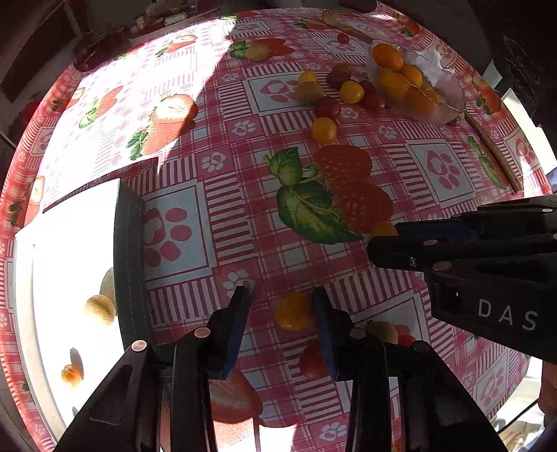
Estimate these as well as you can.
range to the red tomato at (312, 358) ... 10.1 centimeters
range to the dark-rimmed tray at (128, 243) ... 10.9 centimeters
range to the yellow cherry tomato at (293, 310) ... 10.6 centimeters
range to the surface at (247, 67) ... 18.8 centimeters
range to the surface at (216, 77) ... 18.2 centimeters
